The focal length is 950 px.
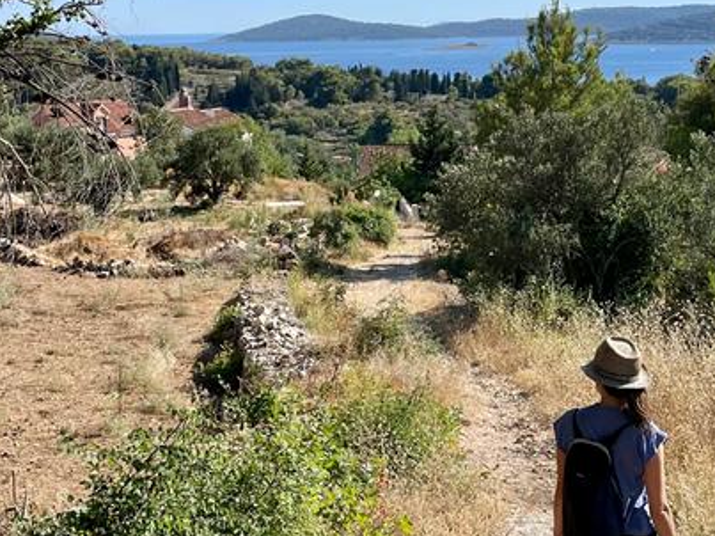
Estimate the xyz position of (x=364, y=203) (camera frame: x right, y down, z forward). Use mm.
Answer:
(249, -2128, 31297)

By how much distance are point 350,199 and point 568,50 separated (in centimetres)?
950

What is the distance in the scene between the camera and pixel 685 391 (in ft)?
27.6

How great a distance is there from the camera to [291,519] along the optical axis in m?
4.44

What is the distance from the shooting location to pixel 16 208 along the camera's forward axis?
5.46 metres

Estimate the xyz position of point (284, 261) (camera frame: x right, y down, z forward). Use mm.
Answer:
(-1627, -135, 21487)

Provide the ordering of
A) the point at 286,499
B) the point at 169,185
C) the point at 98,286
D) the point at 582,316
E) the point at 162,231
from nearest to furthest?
1. the point at 286,499
2. the point at 582,316
3. the point at 98,286
4. the point at 162,231
5. the point at 169,185

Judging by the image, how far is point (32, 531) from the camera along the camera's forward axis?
14.0 ft

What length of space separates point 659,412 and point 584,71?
68.5 feet

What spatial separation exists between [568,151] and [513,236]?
1908 millimetres

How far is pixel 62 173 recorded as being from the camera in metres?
5.24

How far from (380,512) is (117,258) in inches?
724

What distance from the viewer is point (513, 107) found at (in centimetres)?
2761

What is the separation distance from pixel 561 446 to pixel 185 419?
7.02 feet

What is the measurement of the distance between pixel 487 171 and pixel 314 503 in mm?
12556

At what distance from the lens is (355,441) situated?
6.69m

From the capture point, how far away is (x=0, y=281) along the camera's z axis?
19.9 meters

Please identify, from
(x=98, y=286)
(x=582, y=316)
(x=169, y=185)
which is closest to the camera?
(x=582, y=316)

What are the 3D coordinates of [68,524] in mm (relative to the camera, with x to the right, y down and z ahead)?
(-1268, 1129, 4217)

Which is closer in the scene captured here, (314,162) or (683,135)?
(683,135)

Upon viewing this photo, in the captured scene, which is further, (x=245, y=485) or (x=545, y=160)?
(x=545, y=160)

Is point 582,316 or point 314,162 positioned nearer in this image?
point 582,316

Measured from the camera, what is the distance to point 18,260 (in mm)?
22476
